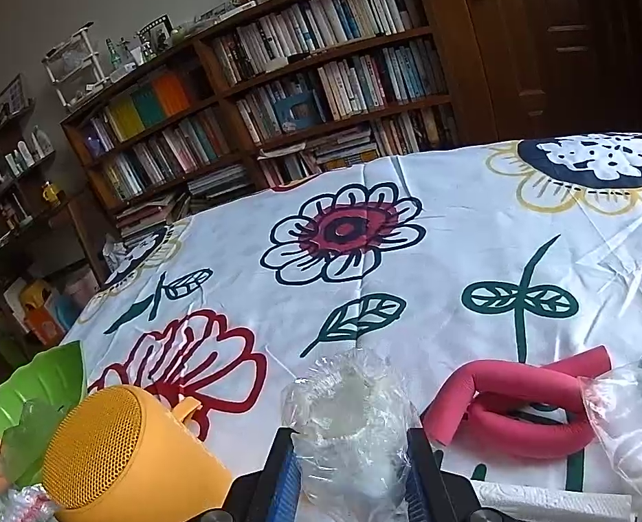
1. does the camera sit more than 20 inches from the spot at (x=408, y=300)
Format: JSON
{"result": false}
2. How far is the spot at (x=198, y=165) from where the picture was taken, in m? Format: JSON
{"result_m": 1.715}
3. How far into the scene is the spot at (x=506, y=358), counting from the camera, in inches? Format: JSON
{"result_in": 7.7}
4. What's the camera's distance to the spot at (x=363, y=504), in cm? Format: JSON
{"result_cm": 9.4}
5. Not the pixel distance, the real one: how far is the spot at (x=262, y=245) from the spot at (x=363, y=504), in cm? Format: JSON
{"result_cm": 31.8}
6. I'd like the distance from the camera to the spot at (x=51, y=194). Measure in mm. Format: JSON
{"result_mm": 2000}
